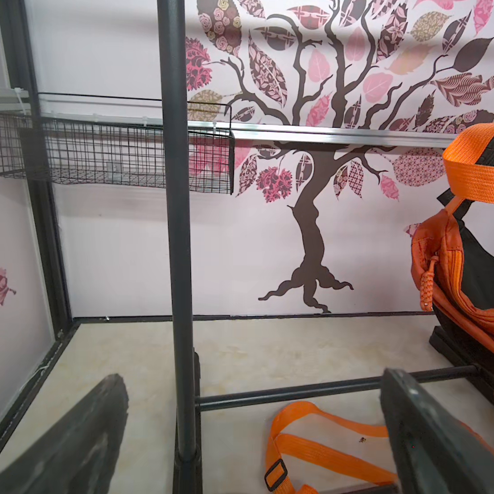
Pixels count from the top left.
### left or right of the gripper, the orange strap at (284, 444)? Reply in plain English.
Relative to the gripper, the orange strap at (284, 444) is on the right.

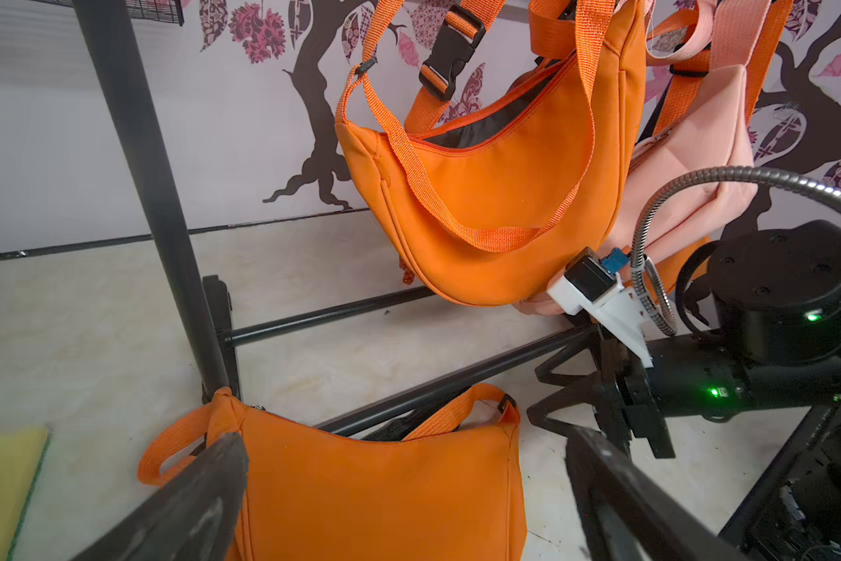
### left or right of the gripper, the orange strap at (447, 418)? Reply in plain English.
Relative to the gripper, the orange strap at (447, 418) is on the right.

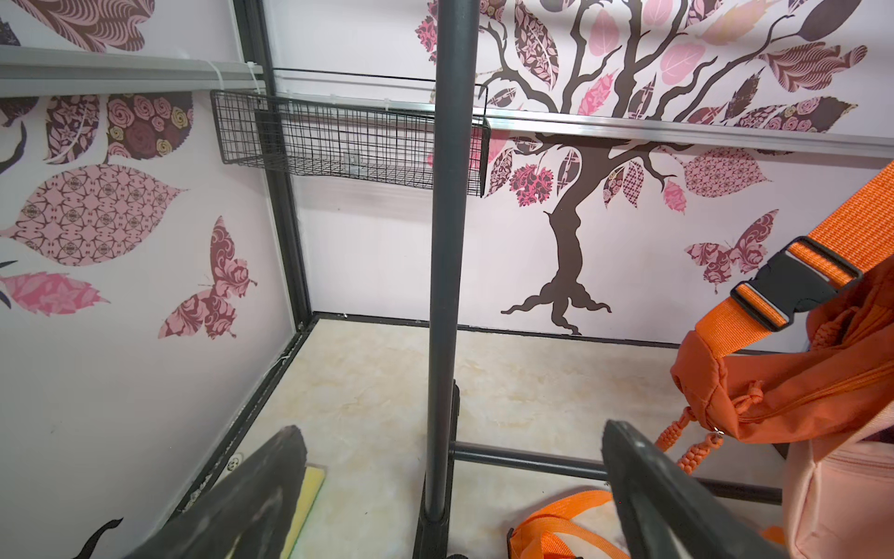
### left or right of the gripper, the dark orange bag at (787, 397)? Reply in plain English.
Relative to the gripper, the dark orange bag at (787, 397) is on the right.

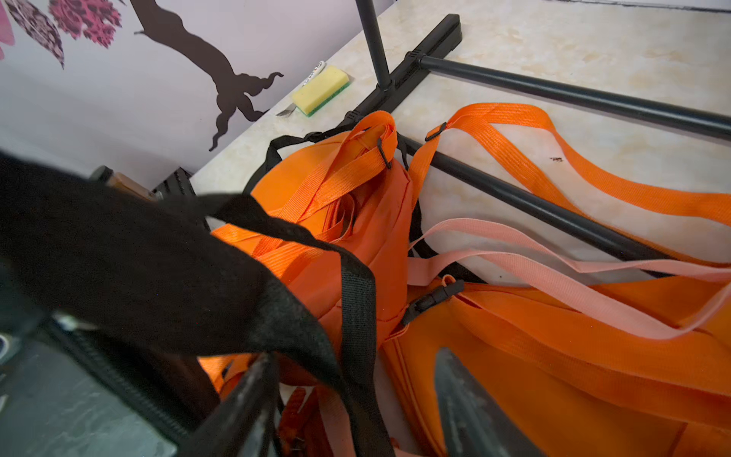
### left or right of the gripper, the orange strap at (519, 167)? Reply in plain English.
Relative to the gripper, the orange strap at (519, 167) is on the right.

